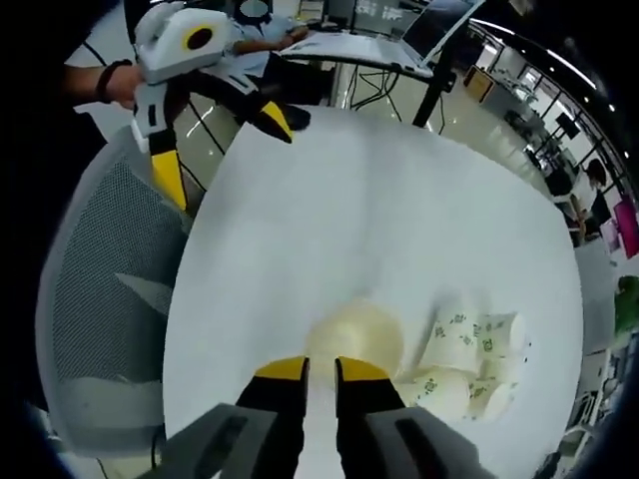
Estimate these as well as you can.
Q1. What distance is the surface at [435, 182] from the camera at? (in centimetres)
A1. Depth: 31.7 centimetres.

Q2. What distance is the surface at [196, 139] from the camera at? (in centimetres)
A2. Depth: 135.3 centimetres.

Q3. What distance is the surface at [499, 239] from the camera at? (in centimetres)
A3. Depth: 29.3 centimetres.

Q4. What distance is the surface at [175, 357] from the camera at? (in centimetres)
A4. Depth: 19.0 centimetres.

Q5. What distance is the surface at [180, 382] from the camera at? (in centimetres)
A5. Depth: 17.9 centimetres.

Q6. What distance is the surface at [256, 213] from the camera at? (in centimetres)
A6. Depth: 26.4 centimetres.

